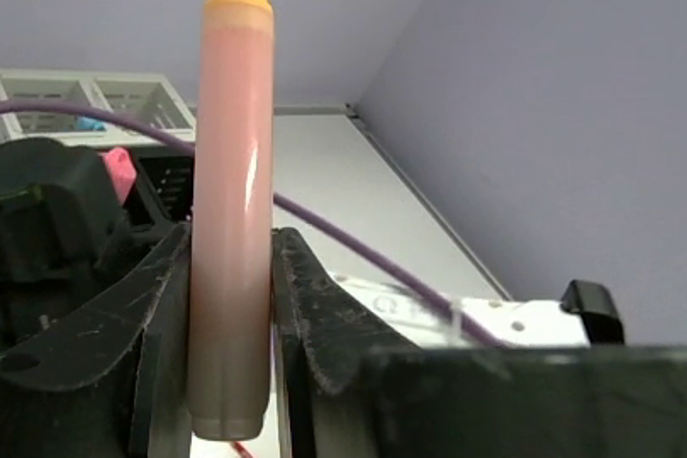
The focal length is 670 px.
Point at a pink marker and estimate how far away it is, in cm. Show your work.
Pixel: (233, 165)
Edges: (195, 175), (270, 176)
Span in the image = √((270 − 195)² + (176 − 175)²) = 75 px
Physical span ≈ 1.3 cm
Depth = focal length × physical span ÷ span in the image = 670 × 1.3 ÷ 75 = 11.6 cm
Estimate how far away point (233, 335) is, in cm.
10.8
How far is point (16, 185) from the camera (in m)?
0.311
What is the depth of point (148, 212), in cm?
53.5
